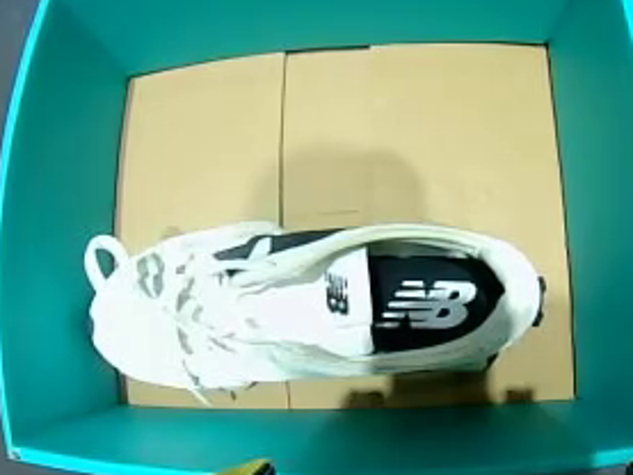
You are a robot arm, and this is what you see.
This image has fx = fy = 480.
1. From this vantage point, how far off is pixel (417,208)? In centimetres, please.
Depth: 34.3cm.
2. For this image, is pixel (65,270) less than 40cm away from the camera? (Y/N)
Y
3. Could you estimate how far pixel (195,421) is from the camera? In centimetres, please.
The depth is 30.6cm.
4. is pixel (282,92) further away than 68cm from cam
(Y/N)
N
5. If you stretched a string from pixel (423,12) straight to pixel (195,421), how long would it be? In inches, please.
approx 12.8in
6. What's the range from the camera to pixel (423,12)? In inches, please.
Depth: 12.6in.
